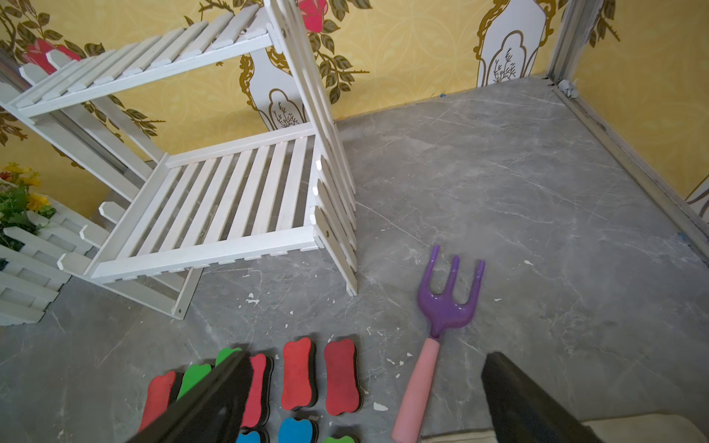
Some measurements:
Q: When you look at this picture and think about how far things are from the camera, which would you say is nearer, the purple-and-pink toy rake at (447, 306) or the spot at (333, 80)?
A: The purple-and-pink toy rake at (447, 306)
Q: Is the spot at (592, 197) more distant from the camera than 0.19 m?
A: Yes
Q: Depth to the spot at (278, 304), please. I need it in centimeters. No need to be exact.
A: 37 cm
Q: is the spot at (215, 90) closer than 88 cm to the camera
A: Yes
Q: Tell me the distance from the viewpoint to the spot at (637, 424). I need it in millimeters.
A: 227 mm
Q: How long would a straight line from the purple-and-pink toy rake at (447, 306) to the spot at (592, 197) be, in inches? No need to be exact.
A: 11 in
